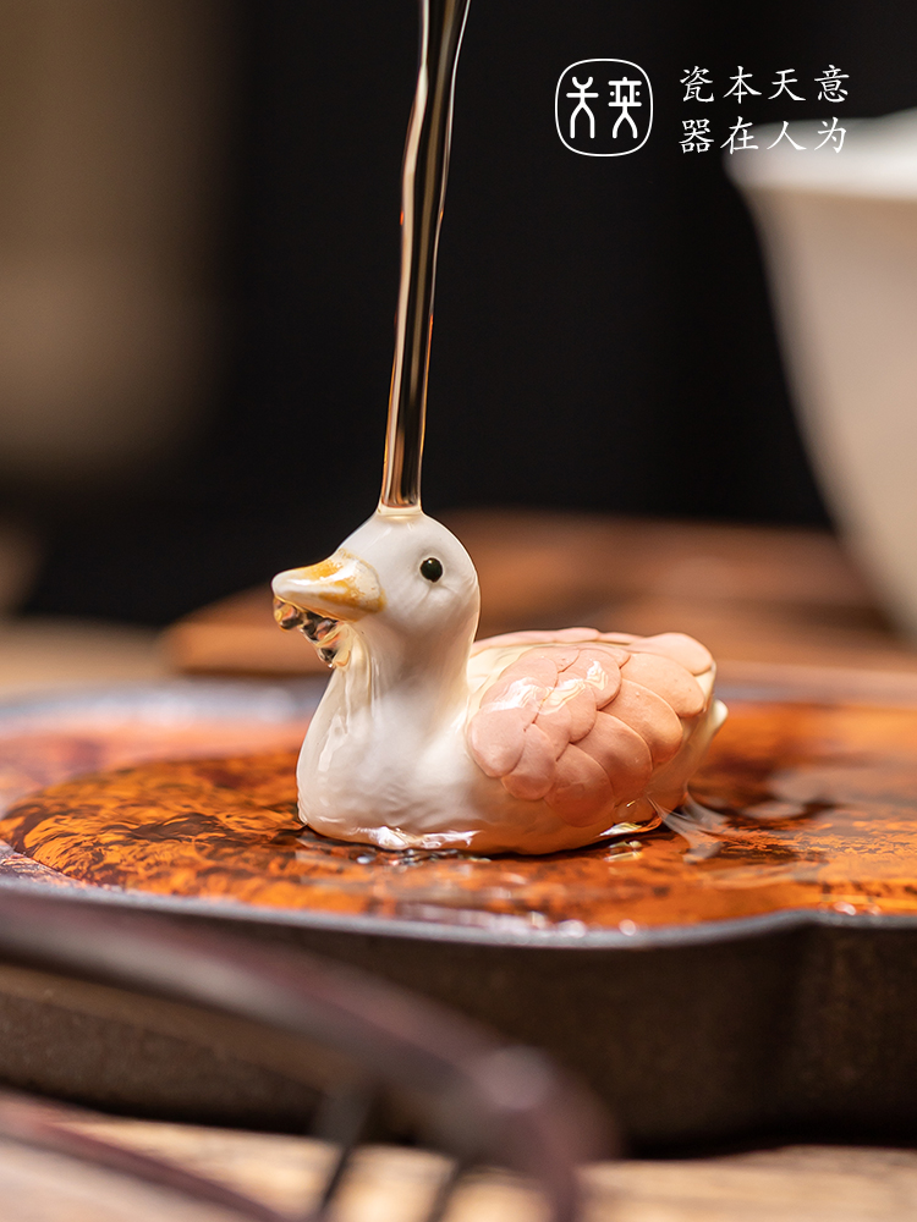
Q: How long is the duck beak at 331,588 from one end to the other (m)? Just the number.
A: 0.012
Q: Measure how far the ceramic duck figurine at 479,708 and the duck head at 385,590 are from each other. Measure in m. Just the number.
A: 0.017
Q: How long would the ceramic duck figurine at 479,708 be if I held it up to a ruler (m)? Just the number.
A: 0.049
Q: Grasp planning: width of the duck head at 385,590 (m)? Just the number.
A: 0.017
Q: The duck beak at 331,588 width (m)? Just the number.
A: 0.007
